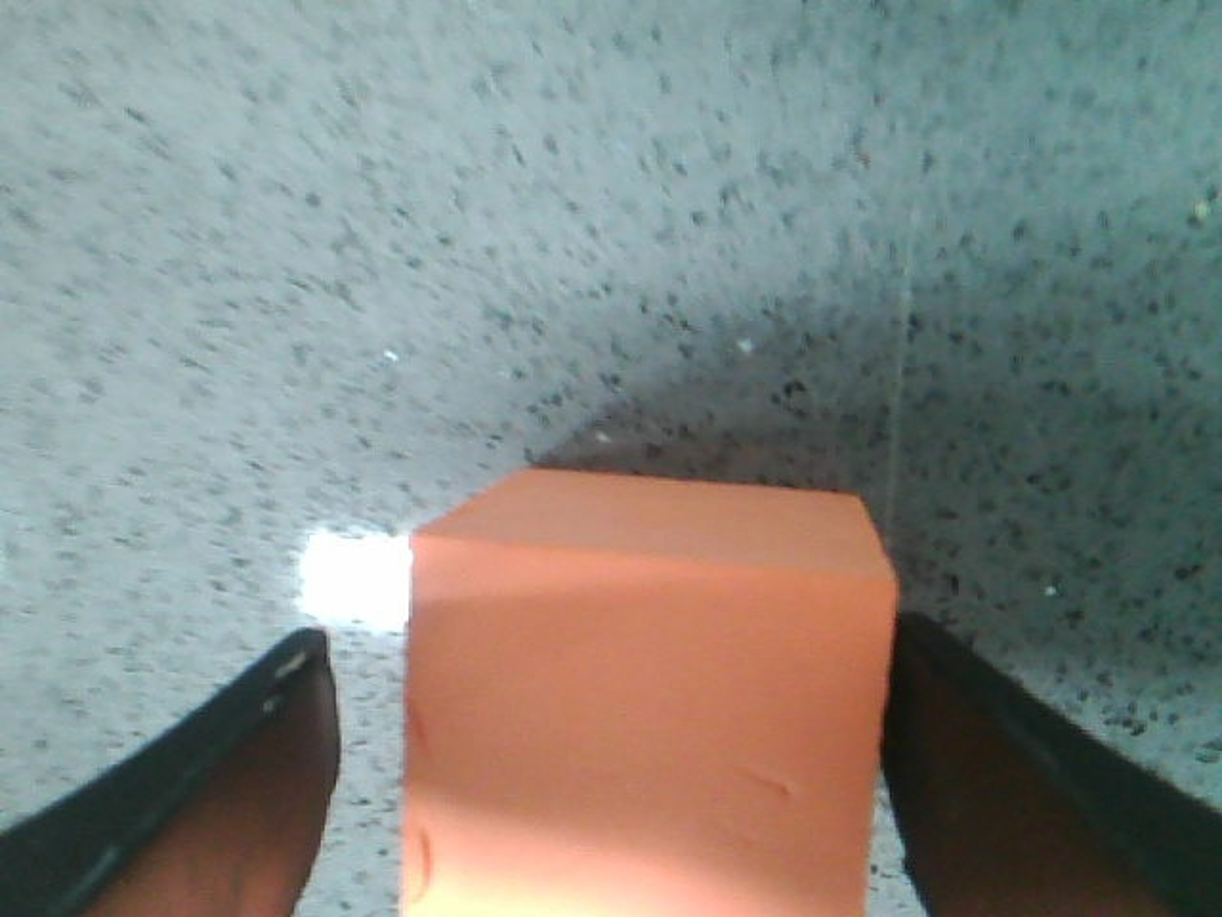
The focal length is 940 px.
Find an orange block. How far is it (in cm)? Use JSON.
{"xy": [646, 658], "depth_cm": 11.4}
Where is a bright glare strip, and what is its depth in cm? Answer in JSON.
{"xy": [354, 572], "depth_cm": 18.6}
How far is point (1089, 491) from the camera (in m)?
0.16
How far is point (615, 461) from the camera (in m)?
0.17
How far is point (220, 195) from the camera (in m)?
0.18
